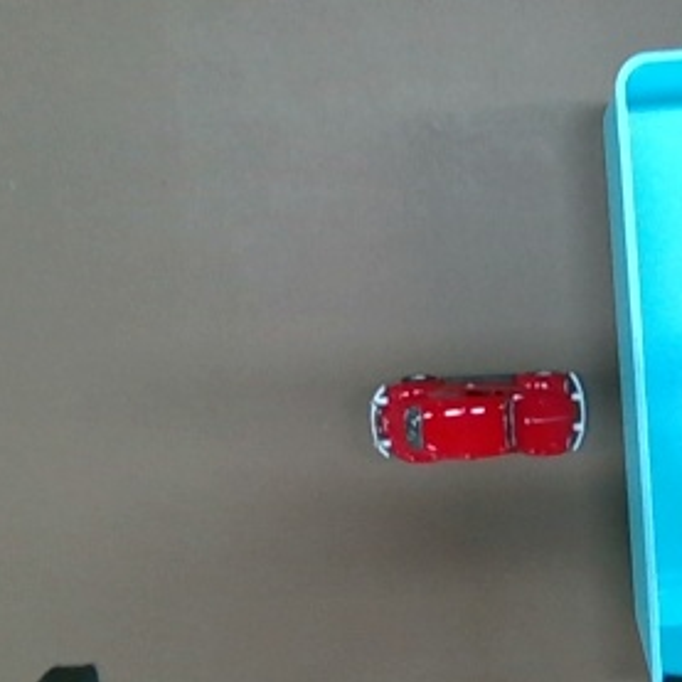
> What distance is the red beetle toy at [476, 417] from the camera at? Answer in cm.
48.5 cm
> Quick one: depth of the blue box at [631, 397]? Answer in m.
0.477 m
